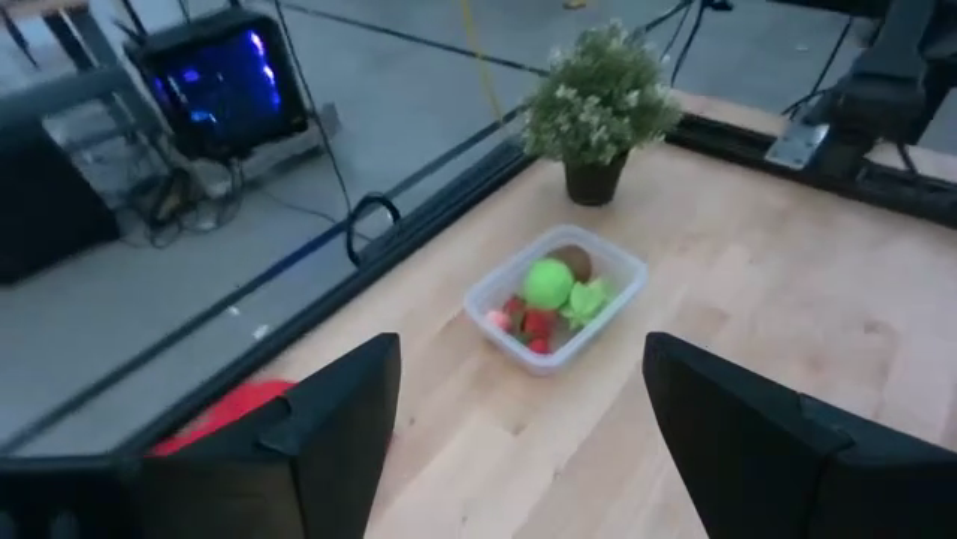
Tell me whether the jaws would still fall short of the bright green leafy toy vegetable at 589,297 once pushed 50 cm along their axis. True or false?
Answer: false
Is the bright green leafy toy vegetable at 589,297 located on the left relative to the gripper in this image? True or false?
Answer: false
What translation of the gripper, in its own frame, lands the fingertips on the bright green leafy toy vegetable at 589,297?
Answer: 9.6 cm to the right; 13.1 cm down; 35.1 cm forward
